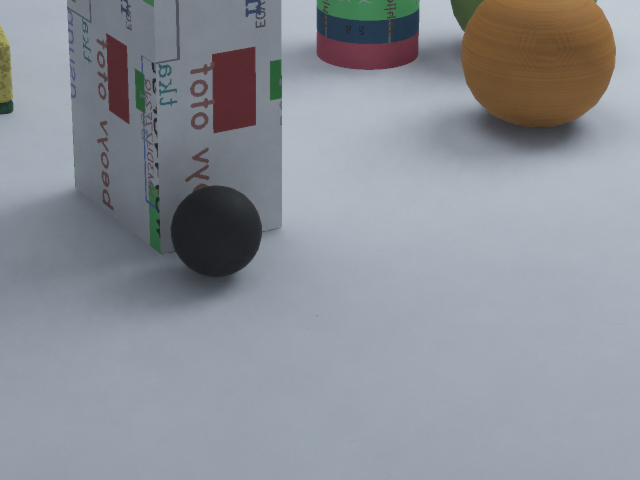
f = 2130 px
For this photo, is the point at (503, 63) or the ball seen at (216, 231) closer to the camera? the ball seen at (216, 231)
For this photo, is the point at (579, 181) or the point at (549, 459) closer to the camera? the point at (549, 459)
For this photo, is the point at (457, 37) or the point at (175, 78) closer to the camera? the point at (175, 78)
For this photo, is the point at (188, 207) or the point at (585, 154) closer to the camera? the point at (188, 207)
Measure how far the ball seen at (216, 231) and the point at (579, 181) are from each other. Measure in inches. A rough figure will do. about 8 inches
